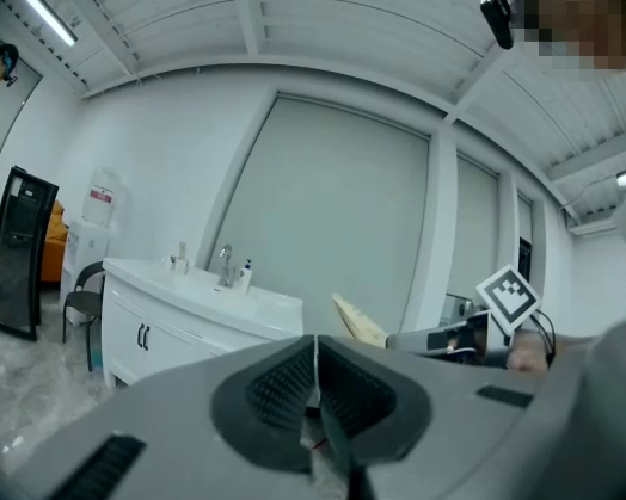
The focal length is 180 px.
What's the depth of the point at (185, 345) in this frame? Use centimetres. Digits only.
61
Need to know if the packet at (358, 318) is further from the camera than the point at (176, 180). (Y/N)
N.
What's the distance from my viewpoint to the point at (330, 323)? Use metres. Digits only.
1.25
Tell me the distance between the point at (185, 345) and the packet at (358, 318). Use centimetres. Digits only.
76
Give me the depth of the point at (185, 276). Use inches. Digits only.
40
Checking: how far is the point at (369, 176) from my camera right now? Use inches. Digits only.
54
